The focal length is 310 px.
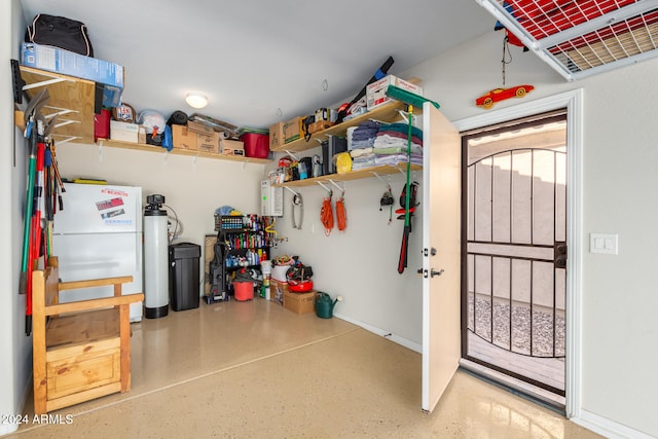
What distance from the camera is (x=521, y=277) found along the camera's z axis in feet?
15.8

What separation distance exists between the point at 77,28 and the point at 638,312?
152 inches

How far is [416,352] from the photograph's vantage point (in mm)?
2928

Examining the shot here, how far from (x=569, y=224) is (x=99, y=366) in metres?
3.28

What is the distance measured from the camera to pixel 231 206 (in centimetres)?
512

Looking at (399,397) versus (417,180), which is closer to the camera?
(399,397)

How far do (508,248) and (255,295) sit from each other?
3.99 meters

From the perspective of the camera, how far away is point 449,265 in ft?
7.75

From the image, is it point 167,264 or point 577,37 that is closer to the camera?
point 577,37

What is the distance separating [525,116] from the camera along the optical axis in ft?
7.24

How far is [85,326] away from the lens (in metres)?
2.39

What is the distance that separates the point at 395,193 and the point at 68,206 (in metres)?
3.50

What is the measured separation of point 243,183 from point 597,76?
452 centimetres

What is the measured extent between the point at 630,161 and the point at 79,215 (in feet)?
15.6

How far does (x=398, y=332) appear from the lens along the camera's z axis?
3.16m

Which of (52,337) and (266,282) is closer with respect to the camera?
(52,337)

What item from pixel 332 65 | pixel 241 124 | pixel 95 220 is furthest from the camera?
pixel 241 124

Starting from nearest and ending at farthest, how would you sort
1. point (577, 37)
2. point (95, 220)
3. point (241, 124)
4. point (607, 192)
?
1. point (577, 37)
2. point (607, 192)
3. point (95, 220)
4. point (241, 124)

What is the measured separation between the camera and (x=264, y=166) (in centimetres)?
540

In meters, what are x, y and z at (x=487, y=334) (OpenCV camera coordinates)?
(1.74, 1.26, 3.41)

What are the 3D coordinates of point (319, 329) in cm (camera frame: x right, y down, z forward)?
(-11, 124, 351)

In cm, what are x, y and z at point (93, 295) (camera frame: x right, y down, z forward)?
(-259, 83, 342)

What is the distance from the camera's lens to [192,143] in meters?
4.24
